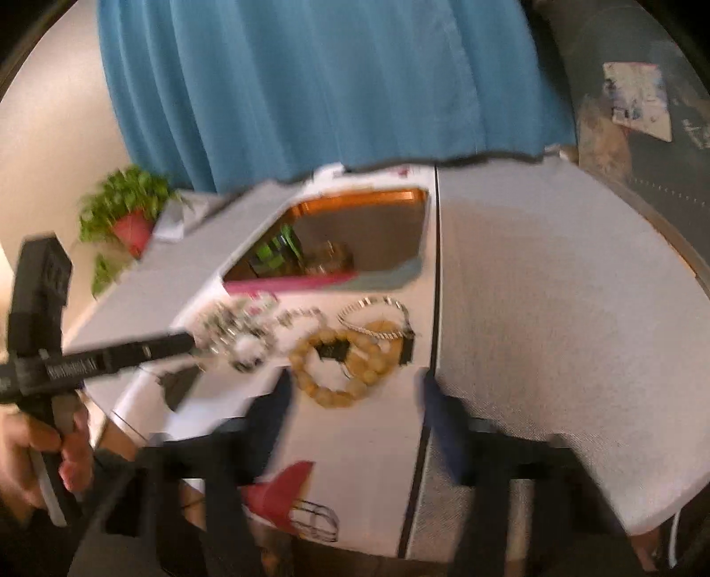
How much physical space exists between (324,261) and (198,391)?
0.197m

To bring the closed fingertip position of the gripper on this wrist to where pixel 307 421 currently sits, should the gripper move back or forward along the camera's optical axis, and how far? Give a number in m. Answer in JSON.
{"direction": "forward", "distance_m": 0.038}

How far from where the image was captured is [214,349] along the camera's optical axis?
0.246 m

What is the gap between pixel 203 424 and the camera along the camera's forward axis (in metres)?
0.177

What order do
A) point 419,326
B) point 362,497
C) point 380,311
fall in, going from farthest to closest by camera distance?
point 380,311
point 419,326
point 362,497

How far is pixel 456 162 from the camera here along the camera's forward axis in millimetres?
540

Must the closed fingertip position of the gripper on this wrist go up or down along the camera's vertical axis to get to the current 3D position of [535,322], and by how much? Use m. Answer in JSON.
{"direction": "up", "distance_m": 0.020}

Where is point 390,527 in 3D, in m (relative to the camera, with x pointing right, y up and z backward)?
(0.018, -0.116, -0.103)

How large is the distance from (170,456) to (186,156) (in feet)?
2.883

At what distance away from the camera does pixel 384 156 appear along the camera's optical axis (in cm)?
55.2

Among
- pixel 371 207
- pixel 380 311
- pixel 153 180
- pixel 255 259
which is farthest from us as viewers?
pixel 153 180

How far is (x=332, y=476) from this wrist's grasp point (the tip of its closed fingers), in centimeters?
6.6

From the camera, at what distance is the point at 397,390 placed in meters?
0.170

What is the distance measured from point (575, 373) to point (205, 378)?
0.974ft

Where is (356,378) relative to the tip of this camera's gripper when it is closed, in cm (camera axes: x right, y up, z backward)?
(-0.1, -1.8, -5.6)

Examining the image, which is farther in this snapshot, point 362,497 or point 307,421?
point 307,421

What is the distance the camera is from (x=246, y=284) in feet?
0.968

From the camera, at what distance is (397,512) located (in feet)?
0.358

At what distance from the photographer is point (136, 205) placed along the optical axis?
557mm

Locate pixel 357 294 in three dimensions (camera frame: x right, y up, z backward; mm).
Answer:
(2, 6, -256)

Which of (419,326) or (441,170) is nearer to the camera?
(419,326)

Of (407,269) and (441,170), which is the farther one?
(441,170)

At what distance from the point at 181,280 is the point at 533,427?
19.95 inches

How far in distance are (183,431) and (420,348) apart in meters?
0.204

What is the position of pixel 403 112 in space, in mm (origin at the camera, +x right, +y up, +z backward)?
(100, 390, -466)

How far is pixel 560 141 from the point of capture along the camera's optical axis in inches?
16.86

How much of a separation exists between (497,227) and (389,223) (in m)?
0.145
